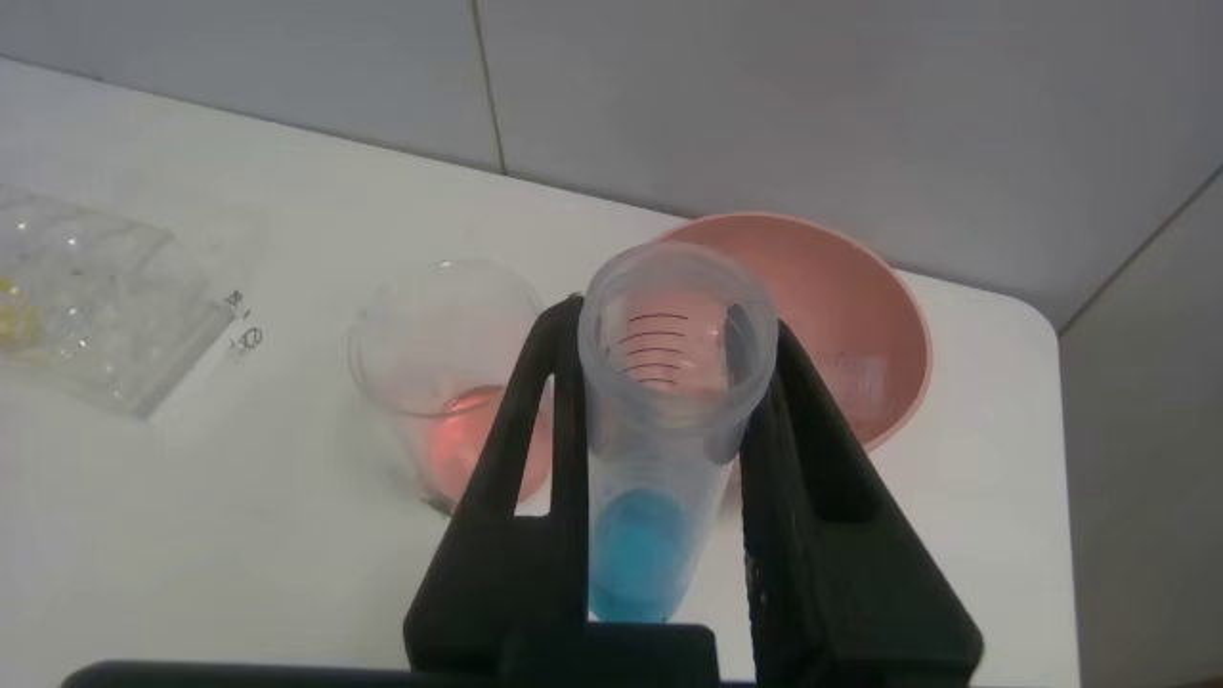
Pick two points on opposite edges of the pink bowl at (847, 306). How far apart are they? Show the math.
True size ~ 13.4 cm
Edge pixels: (736, 215), (920, 401)
Apparent size = sqrt((920 - 736)**2 + (401 - 215)**2) = 262 px
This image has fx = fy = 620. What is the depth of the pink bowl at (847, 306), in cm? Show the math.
Depth = focal length * true size / apparent size = 620 * 13.4 / 262 = 31.7 cm
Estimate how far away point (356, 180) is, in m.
0.47
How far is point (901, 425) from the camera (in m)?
0.26
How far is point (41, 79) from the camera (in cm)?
56.0
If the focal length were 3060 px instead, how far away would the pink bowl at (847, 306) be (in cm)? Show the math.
Depth = focal length * true size / apparent size = 3060 * 13.4 / 262 = 156.5 cm
